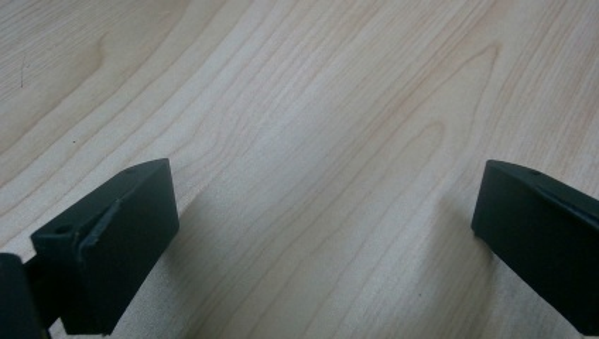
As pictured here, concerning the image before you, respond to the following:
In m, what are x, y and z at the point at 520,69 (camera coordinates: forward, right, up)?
(0.148, 0.108, 0.049)

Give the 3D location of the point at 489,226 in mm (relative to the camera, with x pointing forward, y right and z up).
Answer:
(91, 57, -17)

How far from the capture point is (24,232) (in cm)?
11.9

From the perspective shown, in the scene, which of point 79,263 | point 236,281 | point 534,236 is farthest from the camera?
point 236,281

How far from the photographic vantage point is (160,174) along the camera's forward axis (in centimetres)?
8.1

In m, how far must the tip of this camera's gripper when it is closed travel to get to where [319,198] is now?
0.01

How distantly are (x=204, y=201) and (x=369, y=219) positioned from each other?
67mm

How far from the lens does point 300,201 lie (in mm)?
125

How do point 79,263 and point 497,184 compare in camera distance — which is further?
point 497,184

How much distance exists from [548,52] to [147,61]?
197 millimetres

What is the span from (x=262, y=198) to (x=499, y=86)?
0.12 metres

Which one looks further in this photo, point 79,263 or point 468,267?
point 468,267

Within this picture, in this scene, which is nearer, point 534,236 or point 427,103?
point 534,236

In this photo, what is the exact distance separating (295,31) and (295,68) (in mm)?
22

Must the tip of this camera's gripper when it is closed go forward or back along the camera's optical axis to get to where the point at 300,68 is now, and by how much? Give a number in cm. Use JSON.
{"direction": "forward", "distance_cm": 3.2}

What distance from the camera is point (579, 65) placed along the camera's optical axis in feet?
0.49

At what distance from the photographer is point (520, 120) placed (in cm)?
14.0

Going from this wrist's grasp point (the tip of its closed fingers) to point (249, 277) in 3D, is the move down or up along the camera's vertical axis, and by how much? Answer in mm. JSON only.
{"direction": "down", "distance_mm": 33}

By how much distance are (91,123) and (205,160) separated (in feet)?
0.18

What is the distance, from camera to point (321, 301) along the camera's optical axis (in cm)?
11.3

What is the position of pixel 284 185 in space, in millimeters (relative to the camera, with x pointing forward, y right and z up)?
(127, -6, -7)

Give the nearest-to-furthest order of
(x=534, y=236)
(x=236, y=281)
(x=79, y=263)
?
(x=79, y=263), (x=534, y=236), (x=236, y=281)

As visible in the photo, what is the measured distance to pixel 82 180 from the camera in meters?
0.13

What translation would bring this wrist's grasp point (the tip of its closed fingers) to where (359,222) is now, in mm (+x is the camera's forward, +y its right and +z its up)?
(9, 14, -14)

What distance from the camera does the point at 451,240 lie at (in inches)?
4.78

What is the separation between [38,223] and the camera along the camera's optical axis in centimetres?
12.0

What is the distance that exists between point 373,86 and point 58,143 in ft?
0.46
